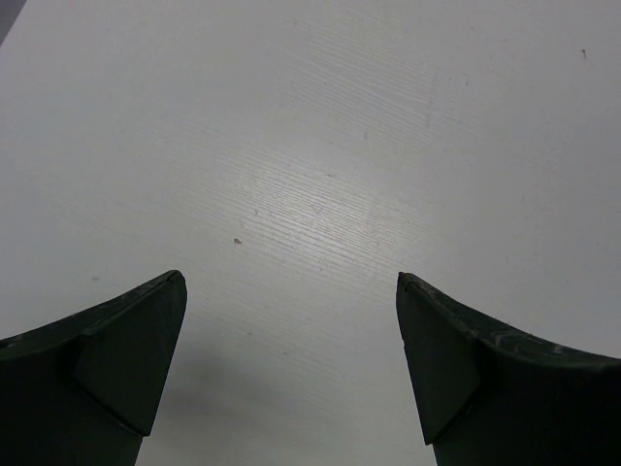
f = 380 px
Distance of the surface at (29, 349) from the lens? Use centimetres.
approx. 7.2 centimetres
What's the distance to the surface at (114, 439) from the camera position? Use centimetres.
approx. 9.5 centimetres
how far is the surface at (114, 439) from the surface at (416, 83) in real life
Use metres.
approx. 0.372 metres
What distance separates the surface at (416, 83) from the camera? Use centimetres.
approx. 36.7 centimetres
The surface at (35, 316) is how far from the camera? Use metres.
approx. 0.305 metres
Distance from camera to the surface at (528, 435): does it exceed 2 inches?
yes
